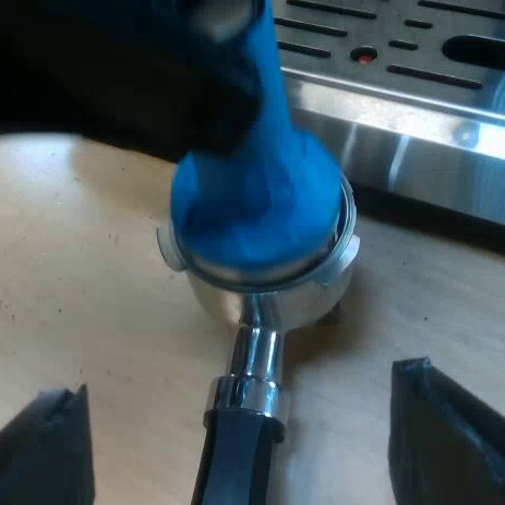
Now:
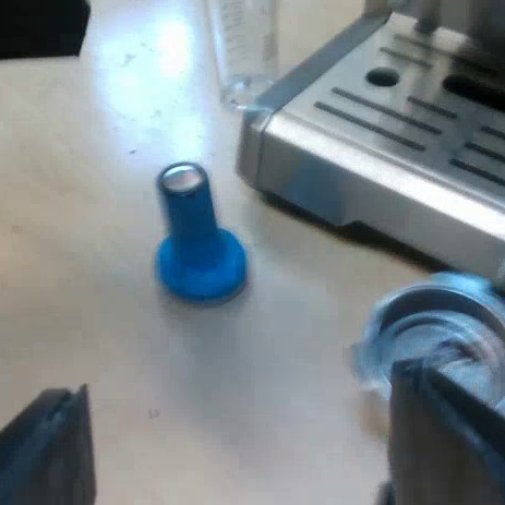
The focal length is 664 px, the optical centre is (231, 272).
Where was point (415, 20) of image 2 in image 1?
out of view
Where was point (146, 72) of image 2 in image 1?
out of view
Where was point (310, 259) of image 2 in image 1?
[136, 184]
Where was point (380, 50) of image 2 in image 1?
out of view
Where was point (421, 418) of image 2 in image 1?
on the gripper
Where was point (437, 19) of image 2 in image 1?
out of view
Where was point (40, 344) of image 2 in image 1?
out of view
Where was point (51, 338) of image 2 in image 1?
out of view
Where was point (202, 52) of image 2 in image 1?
out of view
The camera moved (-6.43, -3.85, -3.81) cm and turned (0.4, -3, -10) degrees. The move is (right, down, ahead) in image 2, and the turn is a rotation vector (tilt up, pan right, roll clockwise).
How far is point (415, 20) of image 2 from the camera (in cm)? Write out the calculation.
In image 1: out of view, so can't triangulate
Depth by eye: about 40.1 cm
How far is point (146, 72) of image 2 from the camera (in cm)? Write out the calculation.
In image 1: out of view, so can't triangulate
Depth by eye: about 48.9 cm
